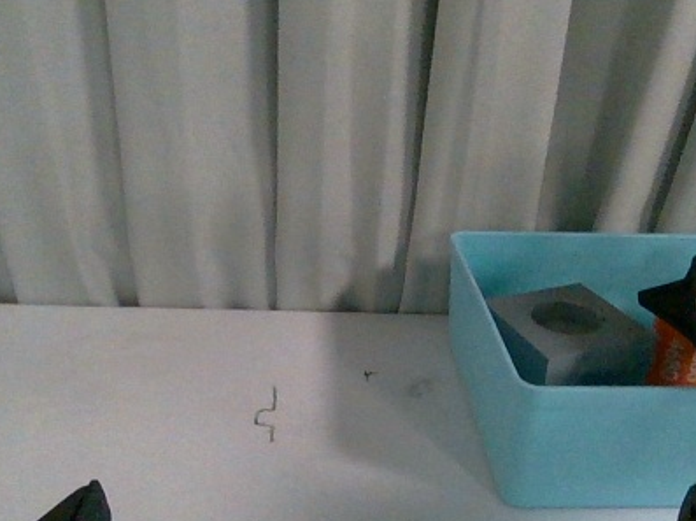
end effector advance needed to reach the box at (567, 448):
26.5 centimetres
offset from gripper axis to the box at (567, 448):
Right by 14.7 centimetres and down by 20.1 centimetres
